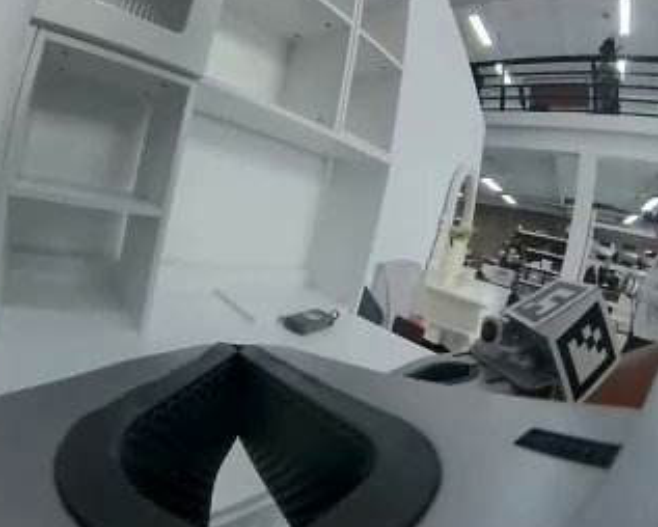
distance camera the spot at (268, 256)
41.4 inches
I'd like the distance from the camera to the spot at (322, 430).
3.0 inches
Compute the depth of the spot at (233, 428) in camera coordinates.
4.2 inches
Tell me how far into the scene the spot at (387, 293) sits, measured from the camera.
63.9 inches
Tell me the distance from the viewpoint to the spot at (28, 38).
9.0 inches
